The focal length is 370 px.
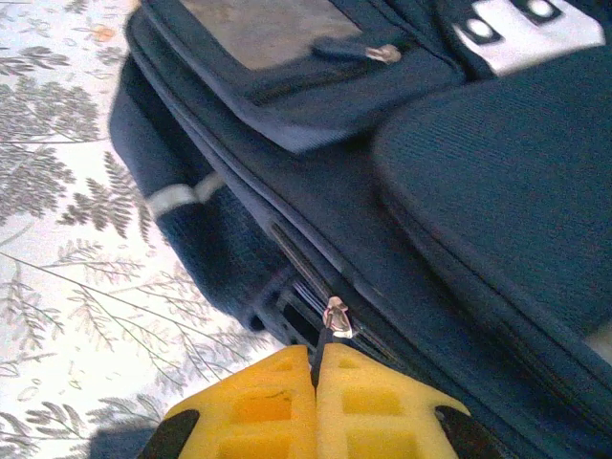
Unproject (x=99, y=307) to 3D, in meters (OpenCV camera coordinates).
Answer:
(-0.116, 0.043, 0.205)

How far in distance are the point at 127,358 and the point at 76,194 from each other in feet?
0.344

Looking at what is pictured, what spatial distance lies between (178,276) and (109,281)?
0.124ft

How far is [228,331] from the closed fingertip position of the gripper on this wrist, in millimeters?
128

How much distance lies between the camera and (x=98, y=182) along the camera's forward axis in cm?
23.1

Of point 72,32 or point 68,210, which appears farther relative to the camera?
point 72,32

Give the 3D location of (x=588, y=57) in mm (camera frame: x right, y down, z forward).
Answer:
(159, -98, 210)

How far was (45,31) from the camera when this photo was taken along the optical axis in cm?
26.6

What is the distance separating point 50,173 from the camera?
22.9 centimetres

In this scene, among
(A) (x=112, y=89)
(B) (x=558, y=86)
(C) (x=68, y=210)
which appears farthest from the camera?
(A) (x=112, y=89)

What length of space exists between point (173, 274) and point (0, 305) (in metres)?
0.090

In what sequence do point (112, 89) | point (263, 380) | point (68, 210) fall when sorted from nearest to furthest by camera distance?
point (263, 380) < point (68, 210) < point (112, 89)

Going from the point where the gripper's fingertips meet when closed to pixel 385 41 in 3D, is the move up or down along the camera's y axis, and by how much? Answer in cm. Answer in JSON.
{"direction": "up", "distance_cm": 13.7}

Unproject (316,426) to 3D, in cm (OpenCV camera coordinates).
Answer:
(0.1, 3.2, 6.1)

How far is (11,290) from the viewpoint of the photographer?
20.2 centimetres

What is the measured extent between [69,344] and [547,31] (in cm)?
33.4

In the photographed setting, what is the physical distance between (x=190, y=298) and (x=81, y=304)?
0.059m

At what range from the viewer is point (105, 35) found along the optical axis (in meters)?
0.273

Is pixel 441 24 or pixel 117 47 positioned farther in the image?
pixel 117 47

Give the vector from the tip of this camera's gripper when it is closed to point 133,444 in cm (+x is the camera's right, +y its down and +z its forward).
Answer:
(-9.0, 7.3, 9.1)

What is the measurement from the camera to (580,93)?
7.58 inches

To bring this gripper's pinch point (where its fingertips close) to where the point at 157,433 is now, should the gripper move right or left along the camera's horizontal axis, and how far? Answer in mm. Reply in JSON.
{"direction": "left", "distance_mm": 26}

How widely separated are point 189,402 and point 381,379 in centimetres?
3.6

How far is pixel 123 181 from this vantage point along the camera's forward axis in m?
0.234

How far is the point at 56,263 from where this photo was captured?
21.0 cm

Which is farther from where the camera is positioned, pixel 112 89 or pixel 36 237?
pixel 112 89

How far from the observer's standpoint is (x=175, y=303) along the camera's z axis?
0.694 ft
